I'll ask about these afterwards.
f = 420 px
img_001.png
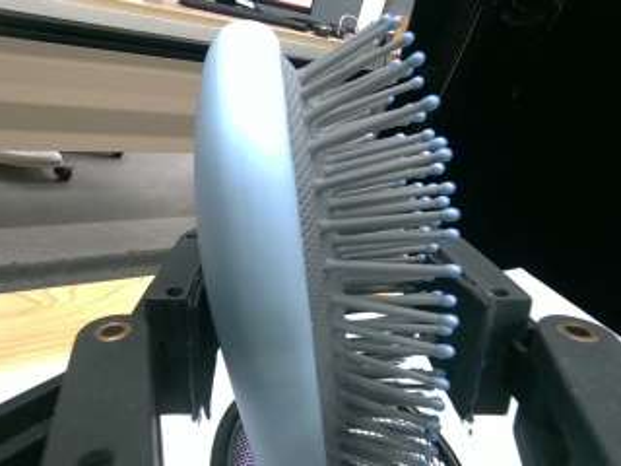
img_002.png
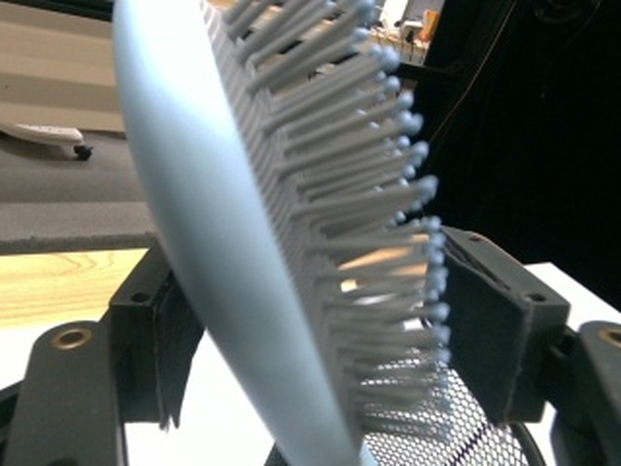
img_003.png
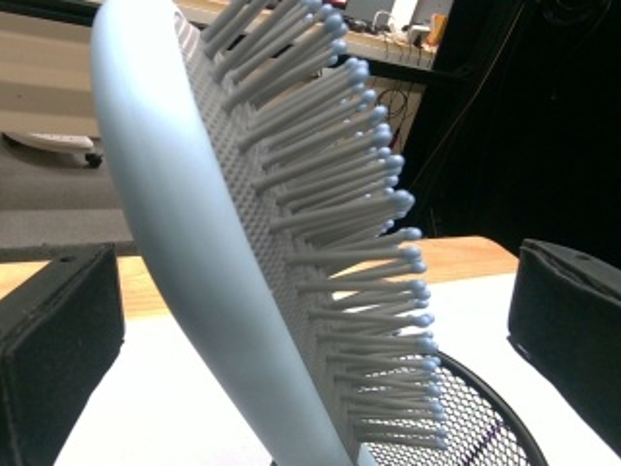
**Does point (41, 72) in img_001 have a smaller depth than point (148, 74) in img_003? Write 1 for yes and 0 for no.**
0

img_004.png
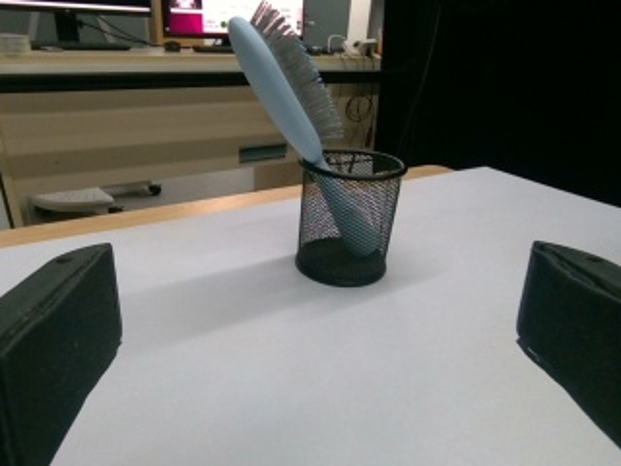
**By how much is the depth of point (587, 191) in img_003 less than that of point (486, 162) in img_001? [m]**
0.22 metres

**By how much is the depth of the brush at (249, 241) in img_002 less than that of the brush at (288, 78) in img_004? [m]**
0.23 metres

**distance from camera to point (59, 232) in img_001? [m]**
1.32 metres

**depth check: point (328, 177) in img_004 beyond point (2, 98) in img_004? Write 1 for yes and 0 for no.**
0

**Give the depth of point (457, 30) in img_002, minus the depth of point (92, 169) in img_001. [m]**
-0.51 metres

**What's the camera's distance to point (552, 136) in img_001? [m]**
1.26 metres

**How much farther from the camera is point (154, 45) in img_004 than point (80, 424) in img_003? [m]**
1.42 metres

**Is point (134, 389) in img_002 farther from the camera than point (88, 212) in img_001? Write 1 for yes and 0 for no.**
0

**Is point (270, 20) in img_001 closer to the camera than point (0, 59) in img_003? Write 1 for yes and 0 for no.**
0

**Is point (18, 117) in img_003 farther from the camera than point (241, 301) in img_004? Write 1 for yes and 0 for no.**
1

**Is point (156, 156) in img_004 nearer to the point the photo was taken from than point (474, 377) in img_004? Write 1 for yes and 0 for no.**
0

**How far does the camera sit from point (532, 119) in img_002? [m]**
1.37 metres

